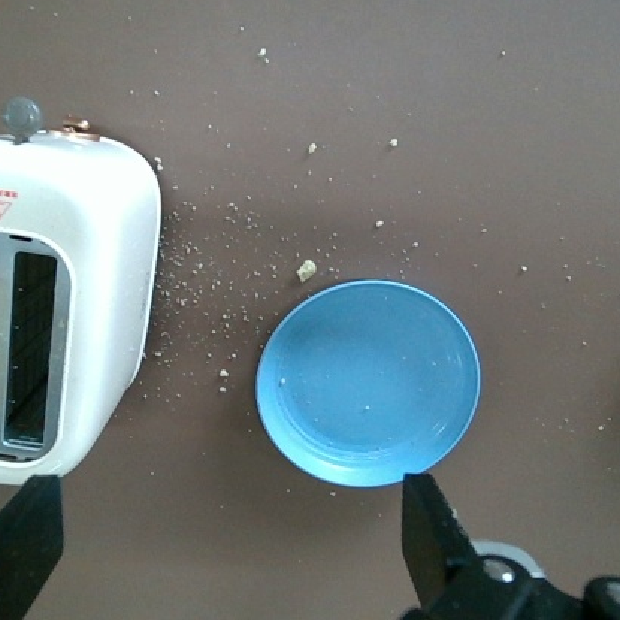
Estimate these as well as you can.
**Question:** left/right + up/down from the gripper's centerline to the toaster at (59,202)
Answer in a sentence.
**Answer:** The sideways and vertical offset from the gripper's axis to the toaster at (59,202) is 11.1cm to the left and 8.5cm up.

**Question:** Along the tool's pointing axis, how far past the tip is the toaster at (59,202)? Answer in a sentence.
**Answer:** The gripper's remaining advance to be level with the toaster at (59,202) is 17.4cm.

